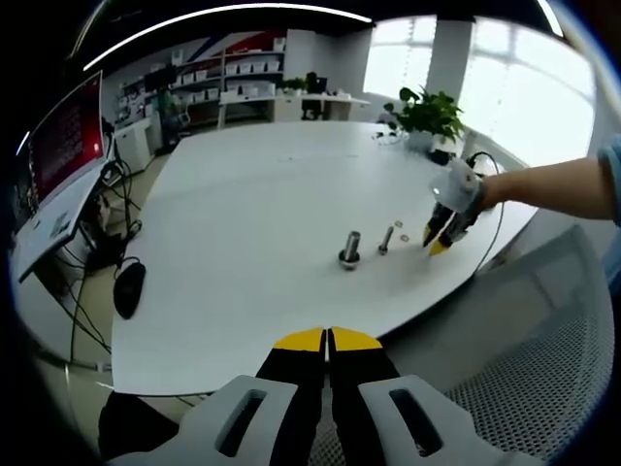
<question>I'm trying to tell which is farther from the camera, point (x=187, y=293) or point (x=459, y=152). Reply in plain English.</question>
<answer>Point (x=459, y=152) is deeper.</answer>
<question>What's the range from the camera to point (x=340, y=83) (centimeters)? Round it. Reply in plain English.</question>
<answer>It's about 399cm away.</answer>
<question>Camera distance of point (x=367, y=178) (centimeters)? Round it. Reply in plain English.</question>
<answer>The depth is 60cm.</answer>
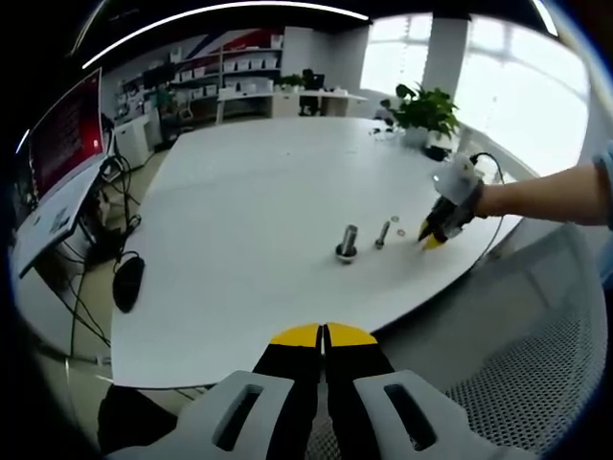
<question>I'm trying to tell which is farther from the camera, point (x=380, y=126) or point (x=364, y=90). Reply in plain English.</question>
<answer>Point (x=364, y=90) is deeper.</answer>
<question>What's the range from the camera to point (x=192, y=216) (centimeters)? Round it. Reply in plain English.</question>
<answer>It's about 39cm away.</answer>
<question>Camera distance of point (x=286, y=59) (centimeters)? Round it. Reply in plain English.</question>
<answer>The depth is 355cm.</answer>
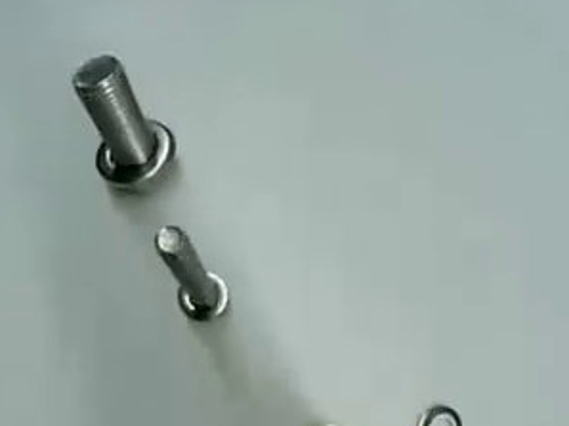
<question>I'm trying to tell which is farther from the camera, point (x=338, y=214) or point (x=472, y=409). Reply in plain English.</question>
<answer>Point (x=338, y=214) is deeper.</answer>
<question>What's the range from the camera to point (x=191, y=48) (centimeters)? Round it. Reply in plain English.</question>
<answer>It's about 23cm away.</answer>
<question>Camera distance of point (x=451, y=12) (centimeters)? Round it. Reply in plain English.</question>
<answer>The depth is 26cm.</answer>
